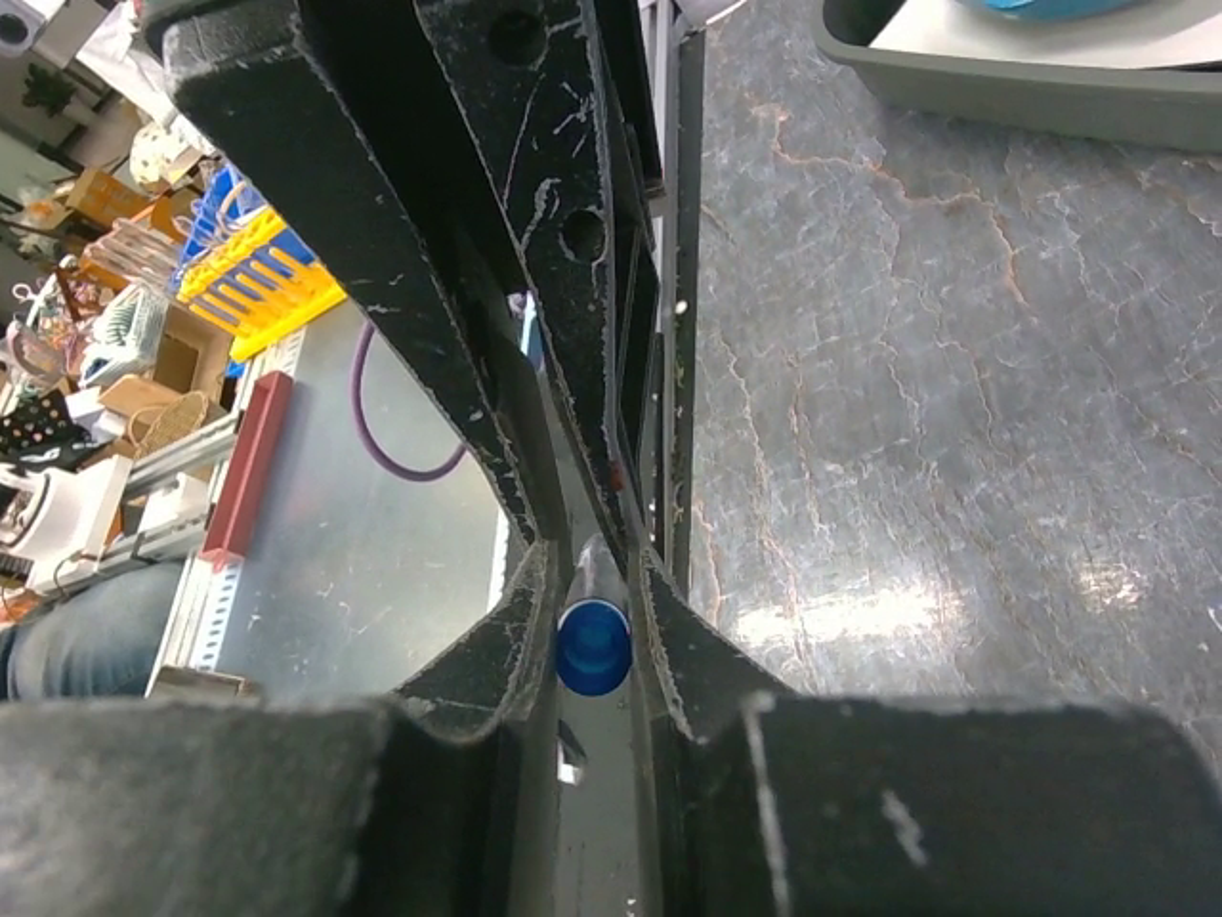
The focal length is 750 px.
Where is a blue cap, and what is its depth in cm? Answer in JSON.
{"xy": [596, 639], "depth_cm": 12.0}
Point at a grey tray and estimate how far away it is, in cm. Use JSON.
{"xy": [1135, 106], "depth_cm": 31.0}
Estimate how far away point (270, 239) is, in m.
0.760
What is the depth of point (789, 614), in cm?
36.8
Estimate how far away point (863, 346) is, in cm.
40.1
